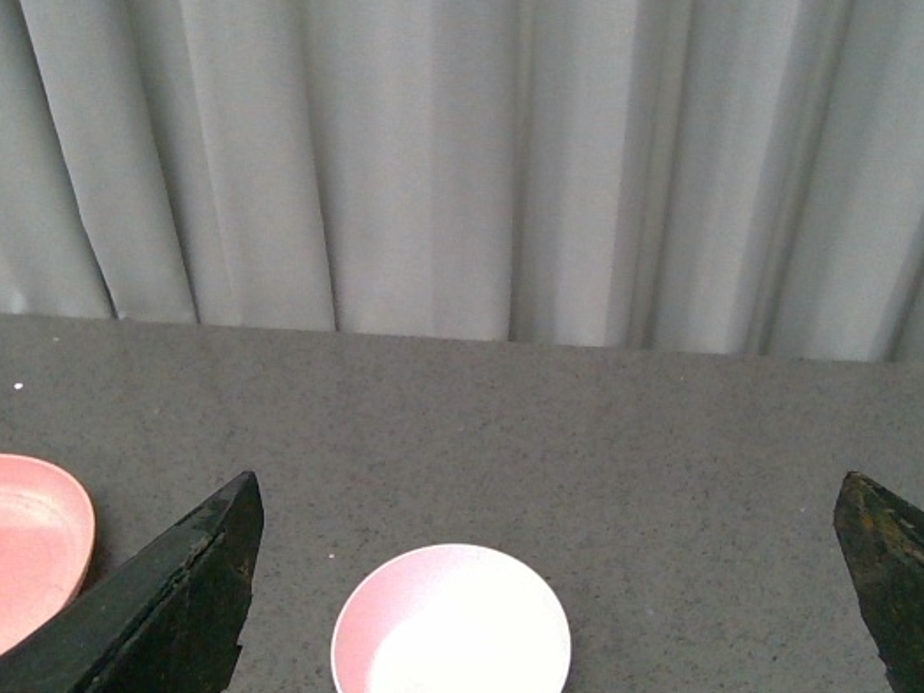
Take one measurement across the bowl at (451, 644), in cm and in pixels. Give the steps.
Physical span ~ 12.5 cm
Edges: (331, 644), (572, 644)
Span in pixels = 572 - 331 = 241 px
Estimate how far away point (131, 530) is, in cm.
48.0
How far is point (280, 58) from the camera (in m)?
0.563
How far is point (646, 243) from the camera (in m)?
0.673
